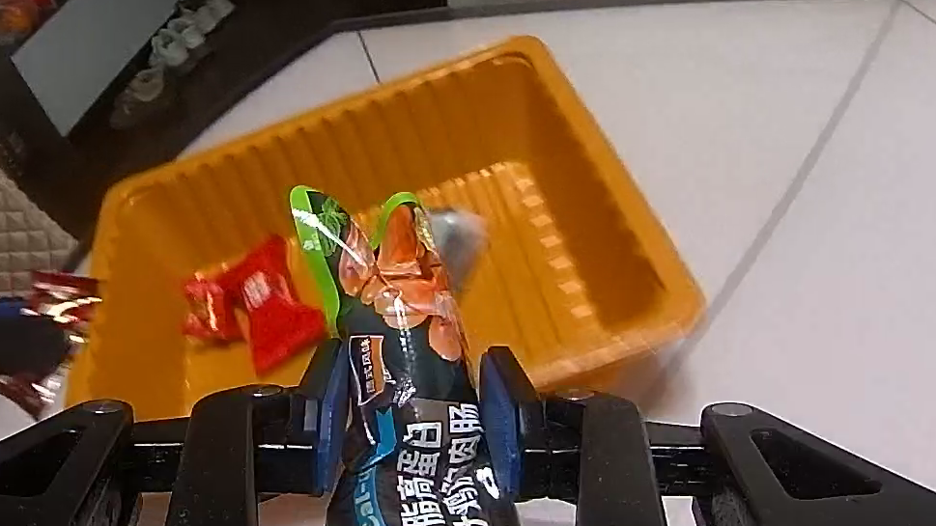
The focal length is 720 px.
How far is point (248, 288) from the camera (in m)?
0.366
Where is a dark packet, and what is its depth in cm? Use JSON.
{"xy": [413, 493], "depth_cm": 11.0}
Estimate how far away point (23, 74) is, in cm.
192.0
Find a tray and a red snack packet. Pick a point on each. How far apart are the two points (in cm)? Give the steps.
Tray: at (580, 280), depth ≈ 34.2 cm
Red snack packet: at (258, 285), depth ≈ 36.4 cm
Gap in the image plane ≈ 16.1 cm
Depth gap = 36.4 − 34.2 = 2.2 cm
Distance = √(gap in the image plane² + depth gap²) = √(16.1² + 2.2²) = 16.2 cm
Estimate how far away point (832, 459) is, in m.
0.071
